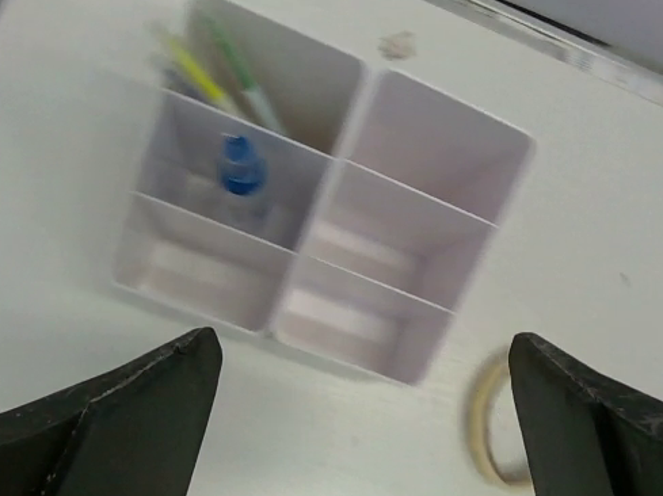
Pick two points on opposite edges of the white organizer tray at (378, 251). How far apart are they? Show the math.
Actual size: about 19.1 cm
Opposite edges: (153, 135), (476, 265)
Apparent size = sqrt((476 - 153)^2 + (265 - 135)^2) = 348 px
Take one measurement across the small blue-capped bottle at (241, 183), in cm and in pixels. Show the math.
Actual size: about 2.3 cm
Opposite edges: (221, 184), (266, 183)
Apparent size = sqrt((266 - 221)^2 + (184 - 183)^2) = 45 px
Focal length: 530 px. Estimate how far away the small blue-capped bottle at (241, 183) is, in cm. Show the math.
Distance = focal length * actual size / apparent size = 530 * 2.3 / 45 = 27.1 cm
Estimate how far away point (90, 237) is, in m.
0.35
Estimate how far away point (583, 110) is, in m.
0.46
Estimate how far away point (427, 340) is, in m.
0.33
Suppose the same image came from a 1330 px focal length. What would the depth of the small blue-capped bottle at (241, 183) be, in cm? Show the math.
Distance = focal length * actual size / apparent size = 1330 * 2.3 / 45 = 68.0 cm
